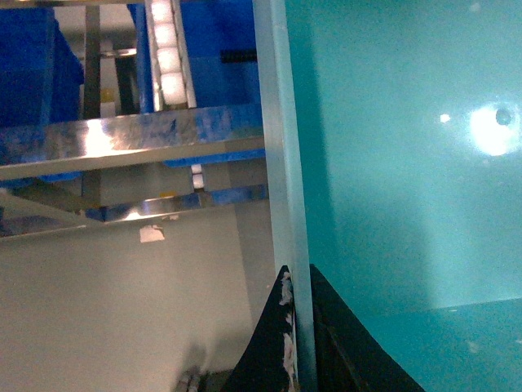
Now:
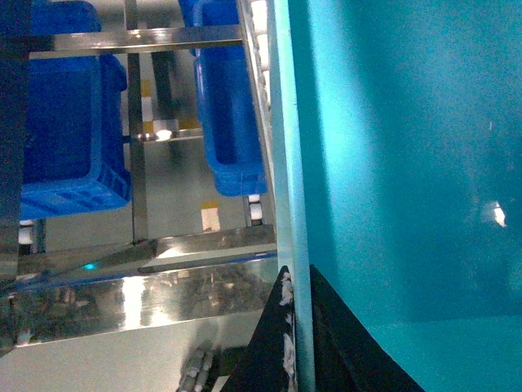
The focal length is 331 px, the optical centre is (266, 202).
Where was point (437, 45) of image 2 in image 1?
out of view
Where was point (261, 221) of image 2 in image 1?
[204, 191]
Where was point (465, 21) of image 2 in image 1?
out of view
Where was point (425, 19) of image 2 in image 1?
out of view
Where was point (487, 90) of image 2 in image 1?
out of view
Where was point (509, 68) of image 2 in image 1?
out of view
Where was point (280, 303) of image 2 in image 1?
on the gripper
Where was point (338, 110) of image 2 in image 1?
out of view
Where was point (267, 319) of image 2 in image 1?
on the gripper
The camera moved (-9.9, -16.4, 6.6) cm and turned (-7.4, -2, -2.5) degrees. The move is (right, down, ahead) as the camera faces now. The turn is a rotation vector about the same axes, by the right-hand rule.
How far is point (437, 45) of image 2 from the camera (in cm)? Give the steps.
In image 1: out of view, so can't triangulate
Estimated depth ≈ 19.8 cm
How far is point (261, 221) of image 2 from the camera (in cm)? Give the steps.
In image 1: (204, 191)
Lens distortion: small
Without the rotation = (204, 191) rotated by (7.4, 2, 2.5) degrees = (217, 145)
Disparity in y = 145 - 221 = -76 px
Pixels from centre = 145 - 202 = -57 px
Depth = (focal length × move down - pixels from centre × move ahead) / disparity = (331 × (-16.4) - (-57) × 6.6) / (-76) = (-5428.4 - (-376.2)) / (-76) = -5052.2 / (-76) = 66.5 cm
